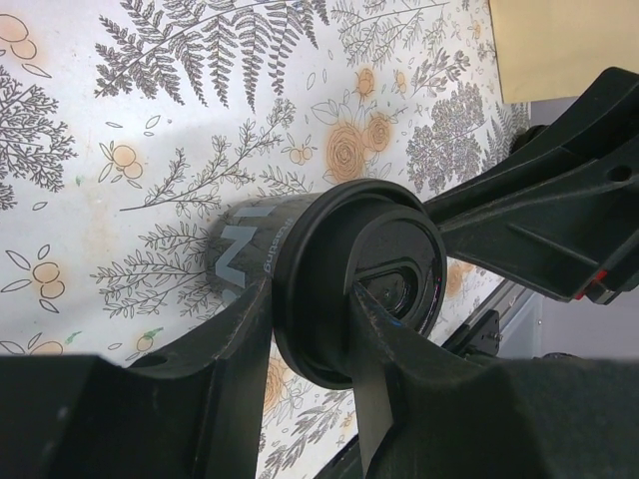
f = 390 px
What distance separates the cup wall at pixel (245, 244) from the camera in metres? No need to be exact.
Roughly 0.19 metres

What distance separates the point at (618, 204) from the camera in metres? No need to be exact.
Roughly 0.17 metres

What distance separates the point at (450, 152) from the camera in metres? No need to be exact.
Roughly 0.39 metres

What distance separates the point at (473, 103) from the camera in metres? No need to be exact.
Roughly 0.41 metres

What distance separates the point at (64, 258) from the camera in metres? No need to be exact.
Roughly 0.17 metres

